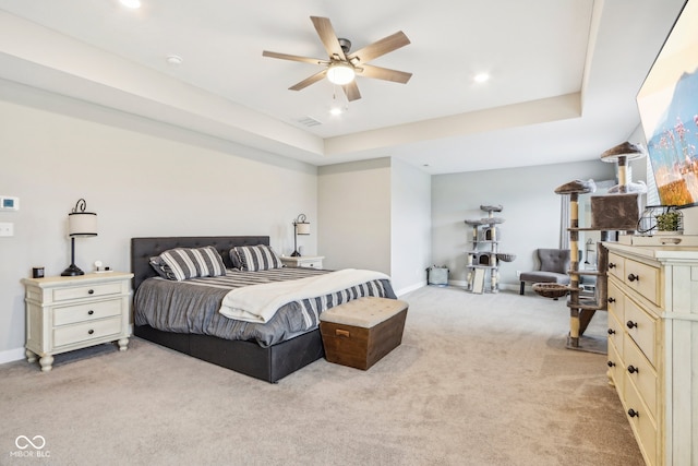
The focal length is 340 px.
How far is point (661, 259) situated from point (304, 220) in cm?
532

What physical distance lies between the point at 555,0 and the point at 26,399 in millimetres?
4521

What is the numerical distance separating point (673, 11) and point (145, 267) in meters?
4.86

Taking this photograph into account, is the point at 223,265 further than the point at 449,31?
Yes

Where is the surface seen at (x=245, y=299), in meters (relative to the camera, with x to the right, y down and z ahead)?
(-0.82, 0.53, 2.73)

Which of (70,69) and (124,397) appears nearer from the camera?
(124,397)

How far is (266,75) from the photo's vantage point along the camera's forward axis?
11.6ft

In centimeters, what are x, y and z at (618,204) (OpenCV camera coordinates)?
(220, -23, 279)

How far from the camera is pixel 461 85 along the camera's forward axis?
371cm

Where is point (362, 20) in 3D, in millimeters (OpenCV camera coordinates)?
(104, -1616, 2609)

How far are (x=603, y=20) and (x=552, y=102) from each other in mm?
2030

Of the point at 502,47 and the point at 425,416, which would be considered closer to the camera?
the point at 425,416

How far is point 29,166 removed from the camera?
10.3 feet

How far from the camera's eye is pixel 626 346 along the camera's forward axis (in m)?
1.95

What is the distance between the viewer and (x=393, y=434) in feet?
6.38

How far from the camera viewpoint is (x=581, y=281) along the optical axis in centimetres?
589

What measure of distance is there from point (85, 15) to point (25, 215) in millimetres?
1832

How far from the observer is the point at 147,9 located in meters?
2.49

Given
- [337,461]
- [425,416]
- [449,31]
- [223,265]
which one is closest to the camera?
[337,461]

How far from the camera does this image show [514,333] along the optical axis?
12.9 feet

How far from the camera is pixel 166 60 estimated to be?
3217mm

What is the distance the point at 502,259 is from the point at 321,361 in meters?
4.82

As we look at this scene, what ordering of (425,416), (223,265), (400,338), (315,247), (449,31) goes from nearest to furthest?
(425,416)
(449,31)
(400,338)
(223,265)
(315,247)
